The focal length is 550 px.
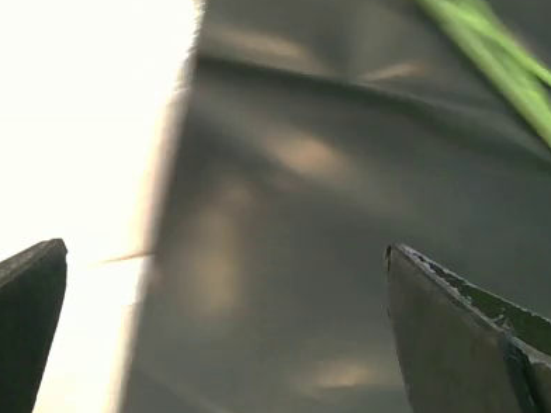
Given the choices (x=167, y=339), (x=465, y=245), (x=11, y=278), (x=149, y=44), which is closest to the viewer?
(x=11, y=278)

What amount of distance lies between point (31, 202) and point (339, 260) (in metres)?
0.165

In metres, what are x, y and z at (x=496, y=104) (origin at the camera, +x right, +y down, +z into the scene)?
(0.123, -0.057, 0.305)

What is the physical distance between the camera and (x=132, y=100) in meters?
0.274

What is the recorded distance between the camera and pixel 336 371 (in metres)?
0.316

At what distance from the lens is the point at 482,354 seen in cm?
9.1

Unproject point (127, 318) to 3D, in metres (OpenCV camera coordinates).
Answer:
(-0.079, 0.059, 0.291)

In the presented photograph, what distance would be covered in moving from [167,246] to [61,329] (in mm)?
70

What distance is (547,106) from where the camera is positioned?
0.308 meters

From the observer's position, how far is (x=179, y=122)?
279 millimetres

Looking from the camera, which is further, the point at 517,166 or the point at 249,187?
the point at 517,166

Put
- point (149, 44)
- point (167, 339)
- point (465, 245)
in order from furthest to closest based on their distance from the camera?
point (465, 245), point (167, 339), point (149, 44)

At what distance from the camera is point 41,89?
265 mm

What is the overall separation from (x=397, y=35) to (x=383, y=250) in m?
0.117

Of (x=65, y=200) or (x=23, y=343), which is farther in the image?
(x=65, y=200)

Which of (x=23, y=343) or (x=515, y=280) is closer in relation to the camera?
(x=23, y=343)

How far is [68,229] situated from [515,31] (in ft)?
0.863

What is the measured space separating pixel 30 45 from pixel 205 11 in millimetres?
89

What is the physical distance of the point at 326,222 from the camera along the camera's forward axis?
300 millimetres

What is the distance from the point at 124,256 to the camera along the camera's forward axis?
0.286 metres

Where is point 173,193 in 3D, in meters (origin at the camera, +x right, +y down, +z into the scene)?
(-0.053, -0.007, 0.284)

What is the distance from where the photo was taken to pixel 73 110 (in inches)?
10.62

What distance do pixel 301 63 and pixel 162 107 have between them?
0.076 metres
